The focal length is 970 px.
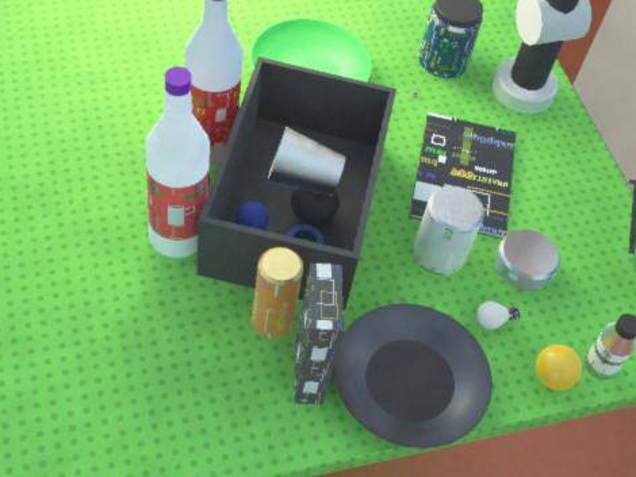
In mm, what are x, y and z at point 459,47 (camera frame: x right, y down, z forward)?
(218, -295, 1481)

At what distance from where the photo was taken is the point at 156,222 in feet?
4.052

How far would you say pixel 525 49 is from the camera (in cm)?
145.0

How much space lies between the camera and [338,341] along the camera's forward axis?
1.057 metres

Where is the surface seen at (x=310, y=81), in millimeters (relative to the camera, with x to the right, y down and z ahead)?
(-10, -221, 1358)

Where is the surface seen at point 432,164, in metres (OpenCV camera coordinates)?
(0.169, -0.110, 1.420)

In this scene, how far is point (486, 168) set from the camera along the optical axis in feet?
4.685

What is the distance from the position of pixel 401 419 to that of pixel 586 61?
1888 mm

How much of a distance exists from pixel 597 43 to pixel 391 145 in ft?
4.914

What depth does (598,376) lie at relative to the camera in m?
1.246

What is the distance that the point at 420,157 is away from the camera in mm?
1426

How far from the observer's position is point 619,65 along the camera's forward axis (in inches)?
103.39

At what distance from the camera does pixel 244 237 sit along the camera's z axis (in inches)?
46.56

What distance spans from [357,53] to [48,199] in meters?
0.529

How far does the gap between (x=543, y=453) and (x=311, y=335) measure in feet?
4.247

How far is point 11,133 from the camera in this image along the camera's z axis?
4.508ft
